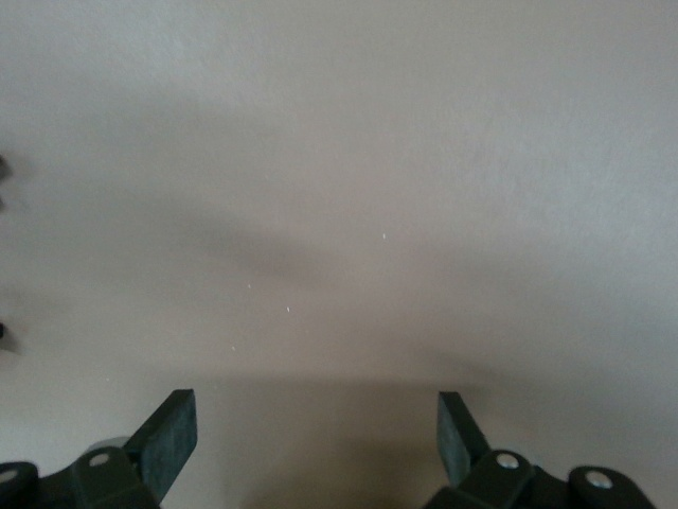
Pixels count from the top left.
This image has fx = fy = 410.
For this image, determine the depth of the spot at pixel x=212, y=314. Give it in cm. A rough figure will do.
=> about 33 centimeters
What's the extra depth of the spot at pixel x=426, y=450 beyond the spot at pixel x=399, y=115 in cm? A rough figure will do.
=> about 7 centimeters
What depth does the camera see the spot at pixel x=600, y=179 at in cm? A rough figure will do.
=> about 29 centimeters
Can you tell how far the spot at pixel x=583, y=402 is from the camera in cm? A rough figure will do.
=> about 33 centimeters
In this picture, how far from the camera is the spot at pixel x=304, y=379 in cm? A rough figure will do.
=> about 34 centimeters
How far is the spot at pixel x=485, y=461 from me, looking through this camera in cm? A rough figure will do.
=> about 11 centimeters
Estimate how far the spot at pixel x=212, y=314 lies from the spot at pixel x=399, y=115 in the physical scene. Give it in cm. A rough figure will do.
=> about 21 centimeters
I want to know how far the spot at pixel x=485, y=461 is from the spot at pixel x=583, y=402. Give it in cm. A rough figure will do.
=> about 29 centimeters
